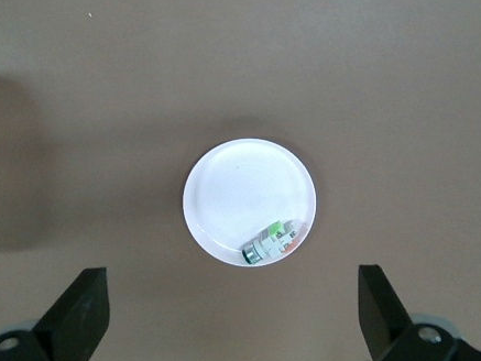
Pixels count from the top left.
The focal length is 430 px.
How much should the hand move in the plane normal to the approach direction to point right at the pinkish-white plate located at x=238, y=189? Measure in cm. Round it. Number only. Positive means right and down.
[-2, 9]
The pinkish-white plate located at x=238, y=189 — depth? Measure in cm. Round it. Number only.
60
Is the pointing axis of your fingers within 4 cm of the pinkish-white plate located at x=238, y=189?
No
